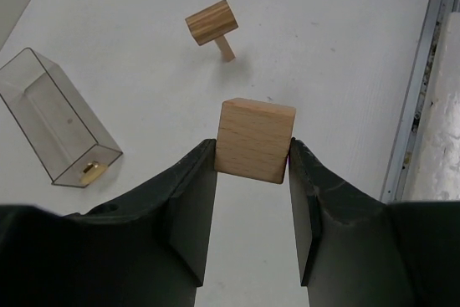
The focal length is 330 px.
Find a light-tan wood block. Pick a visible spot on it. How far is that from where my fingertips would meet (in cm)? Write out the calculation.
Where the fingertips would meet: at (251, 146), depth ≈ 14.9 cm
Light-tan wood block: at (255, 127), depth ≈ 13.2 cm
Ahead = object depth - fingertip depth = 13.2 - 14.9 = -1.7 cm
Right of the fingertips ≈ 0.2 cm
Down from the fingertips ≈ -1.0 cm
Distance = √(ahead² + right² + down²) = √((-1.7)² + 0.2² + (-1.0)²) = 2.0 cm
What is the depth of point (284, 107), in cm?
14.3
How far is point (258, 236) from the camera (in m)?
0.43
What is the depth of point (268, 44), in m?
0.52
